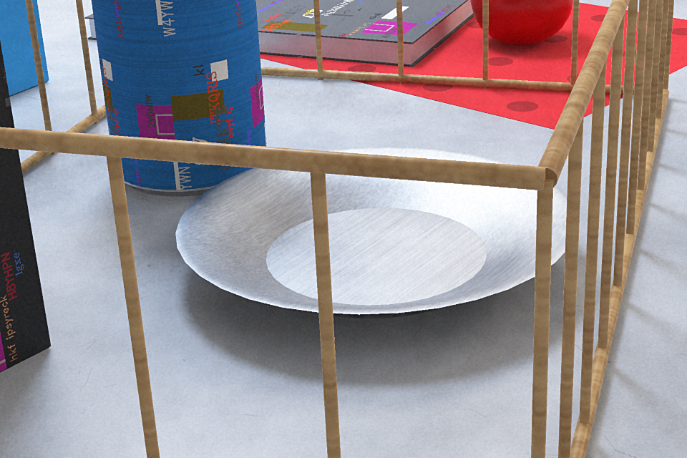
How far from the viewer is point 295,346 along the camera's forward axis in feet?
1.433

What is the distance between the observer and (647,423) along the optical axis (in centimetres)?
38.4

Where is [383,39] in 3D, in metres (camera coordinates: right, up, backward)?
(0.024, 0.113, -0.730)

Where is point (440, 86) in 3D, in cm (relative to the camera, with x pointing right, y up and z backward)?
(5.5, 8.0, -69.2)

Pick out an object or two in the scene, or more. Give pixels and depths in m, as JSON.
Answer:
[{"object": "plate", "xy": [369, 238], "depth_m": 0.506}]

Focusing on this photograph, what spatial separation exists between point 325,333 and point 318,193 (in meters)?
0.035

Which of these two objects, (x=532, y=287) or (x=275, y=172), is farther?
(x=275, y=172)

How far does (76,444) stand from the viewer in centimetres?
38.7

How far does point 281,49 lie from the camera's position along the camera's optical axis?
760mm

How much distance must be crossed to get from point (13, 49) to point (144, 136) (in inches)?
7.58

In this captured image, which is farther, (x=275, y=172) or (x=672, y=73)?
(x=672, y=73)

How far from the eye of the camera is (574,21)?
2.146ft

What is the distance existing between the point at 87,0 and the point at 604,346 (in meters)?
0.608

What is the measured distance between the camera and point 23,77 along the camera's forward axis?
715 mm

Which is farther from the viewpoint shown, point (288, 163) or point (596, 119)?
point (596, 119)

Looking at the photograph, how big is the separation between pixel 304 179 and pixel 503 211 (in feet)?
0.298

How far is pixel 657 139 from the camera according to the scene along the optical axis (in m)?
0.592

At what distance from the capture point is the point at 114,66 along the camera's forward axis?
1.792 feet
